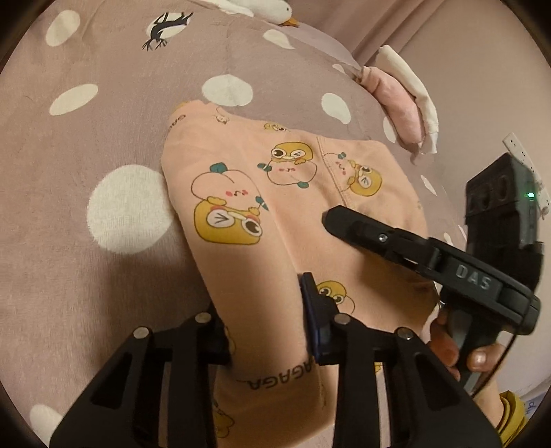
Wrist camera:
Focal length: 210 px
Operator: What's the camera depth reading for the pink pillow?
Robot: The depth is 14.7 inches.
Operator: Determine the additional camera distance of the spot at column 422, row 160 over the spot at column 226, row 277.
Robot: The spot at column 422, row 160 is 16.5 inches farther back.
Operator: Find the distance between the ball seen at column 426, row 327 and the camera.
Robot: I can't tell, because I don't see any ball.
Operator: How far off is the peach cartoon-print garment seen at column 247, row 248 from whoever took this picture?
Robot: About 3.3 inches.
